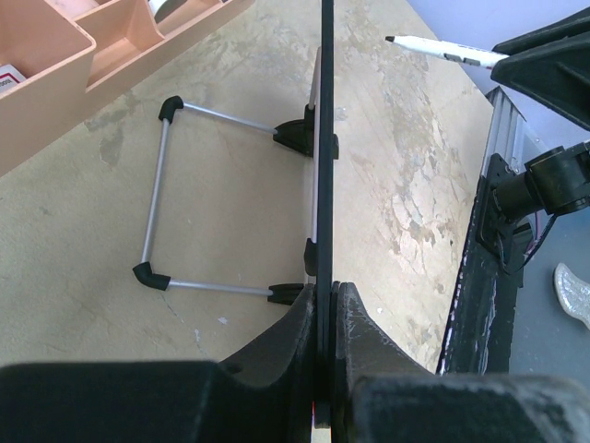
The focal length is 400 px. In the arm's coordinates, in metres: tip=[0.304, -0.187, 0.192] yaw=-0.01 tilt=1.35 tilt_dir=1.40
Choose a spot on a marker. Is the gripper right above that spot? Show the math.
Marker: pixel (450, 51)
Spot straight below the gripper: (188, 353)
Error right in the image ≈ 0.064 m
Error up in the image ≈ 0.156 m
Image right, in the arm's axes = (cos(yaw), sin(yaw)) = (cos(-0.01), sin(-0.01)) = (1.000, -0.010)
Image up, in the arm's axes = (-sin(yaw), cos(yaw)) = (0.010, 1.000)
Move = error right × image right + error up × image up = 0.064 × (1.000, -0.010) + 0.156 × (0.010, 1.000) = (0.066, 0.155) m
New position = tip + move = (0.304, -0.187) + (0.066, 0.155) = (0.370, -0.032) m
Distance to move = √(0.066² + 0.155²) = 0.168 m
Lined up (within 0.02 m)? 0.168 ≥ 0.02, so no
